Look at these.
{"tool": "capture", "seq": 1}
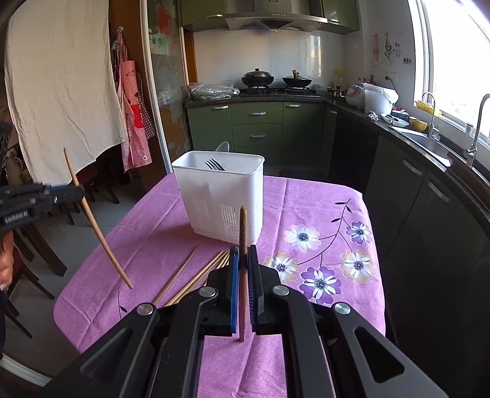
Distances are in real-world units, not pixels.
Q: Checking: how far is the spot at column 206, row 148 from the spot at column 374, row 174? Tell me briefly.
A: Somewhere around 152.1 cm.
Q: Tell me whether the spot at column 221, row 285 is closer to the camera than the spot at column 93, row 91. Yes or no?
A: Yes.
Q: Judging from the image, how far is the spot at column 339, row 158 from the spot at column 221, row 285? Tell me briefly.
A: Close to 162.9 cm.
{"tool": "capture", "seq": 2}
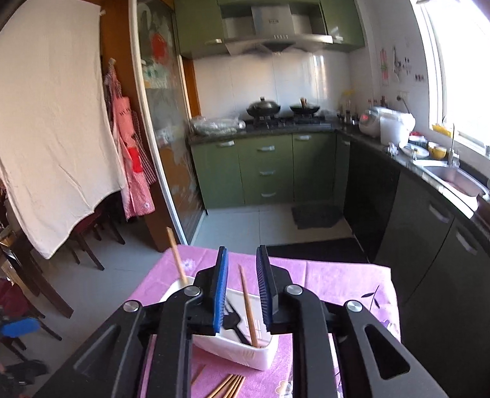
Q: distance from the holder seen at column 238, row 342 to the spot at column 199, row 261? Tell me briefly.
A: Looks like 34.5 cm.
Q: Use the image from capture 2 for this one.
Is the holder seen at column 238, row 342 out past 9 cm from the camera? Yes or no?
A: Yes.
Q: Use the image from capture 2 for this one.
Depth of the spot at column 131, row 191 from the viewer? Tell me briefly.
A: 111.6 cm from the camera.
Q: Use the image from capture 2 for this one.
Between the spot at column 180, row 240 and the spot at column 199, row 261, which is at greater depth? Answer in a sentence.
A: The spot at column 180, row 240 is more distant.
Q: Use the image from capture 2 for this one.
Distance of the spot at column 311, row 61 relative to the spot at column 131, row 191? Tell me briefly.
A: About 212.0 cm, straight-line.
